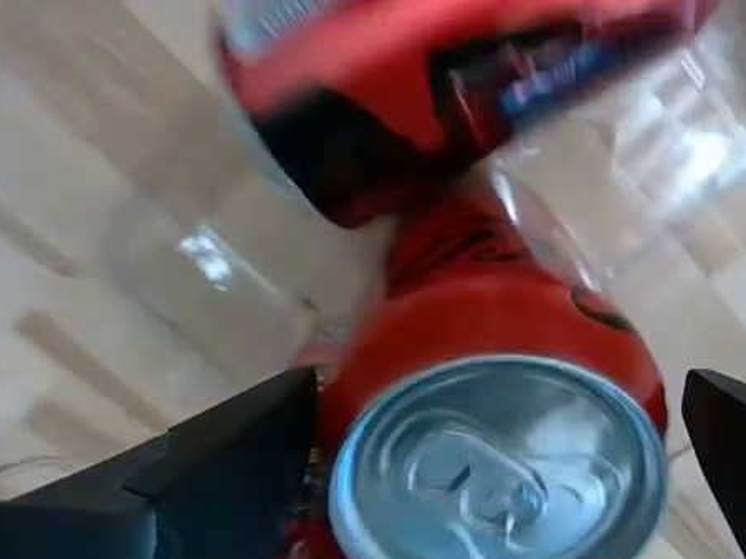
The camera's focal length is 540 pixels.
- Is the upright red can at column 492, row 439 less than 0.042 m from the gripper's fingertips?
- Yep.
